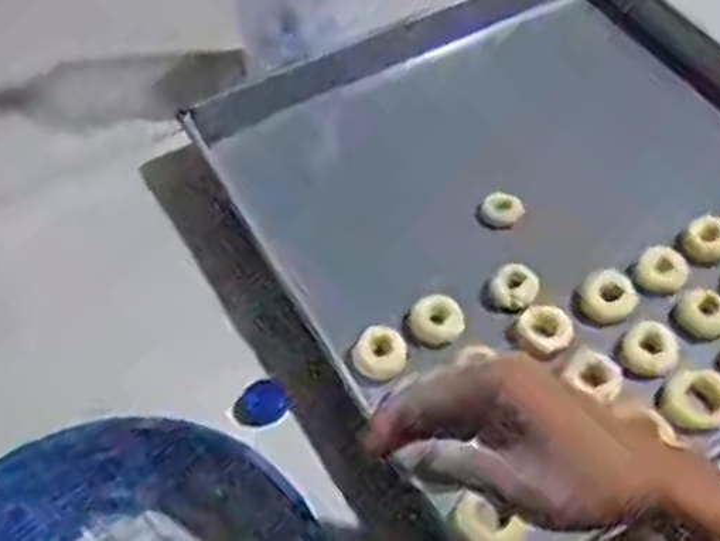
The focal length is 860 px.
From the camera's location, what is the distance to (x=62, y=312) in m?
0.80

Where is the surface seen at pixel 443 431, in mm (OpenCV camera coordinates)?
(43, 83, 446)

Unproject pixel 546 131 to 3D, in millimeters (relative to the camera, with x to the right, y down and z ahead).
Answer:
(156, -116, 715)

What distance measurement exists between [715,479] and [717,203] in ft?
1.15

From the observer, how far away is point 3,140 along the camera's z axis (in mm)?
811

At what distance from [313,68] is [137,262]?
0.25 metres

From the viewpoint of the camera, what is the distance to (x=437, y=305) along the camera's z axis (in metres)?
0.66

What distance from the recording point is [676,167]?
2.329 feet

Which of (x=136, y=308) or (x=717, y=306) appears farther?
(x=136, y=308)

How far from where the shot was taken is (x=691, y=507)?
0.40 meters

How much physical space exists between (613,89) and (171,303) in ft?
1.46

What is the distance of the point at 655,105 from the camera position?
719 mm

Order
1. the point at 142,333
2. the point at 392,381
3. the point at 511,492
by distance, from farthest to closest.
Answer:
the point at 142,333 > the point at 392,381 > the point at 511,492

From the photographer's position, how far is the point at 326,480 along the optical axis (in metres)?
0.59

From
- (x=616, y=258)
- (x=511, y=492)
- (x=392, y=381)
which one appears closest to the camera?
(x=511, y=492)

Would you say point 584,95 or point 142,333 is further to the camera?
point 142,333

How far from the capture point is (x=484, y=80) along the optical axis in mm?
708

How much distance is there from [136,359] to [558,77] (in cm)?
45.4

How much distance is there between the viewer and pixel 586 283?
0.66m

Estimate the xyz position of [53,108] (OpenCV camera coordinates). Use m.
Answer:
(-0.288, -0.152, 0.827)

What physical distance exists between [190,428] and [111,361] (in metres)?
0.28

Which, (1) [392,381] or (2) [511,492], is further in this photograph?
(1) [392,381]

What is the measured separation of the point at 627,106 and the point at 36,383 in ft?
1.86
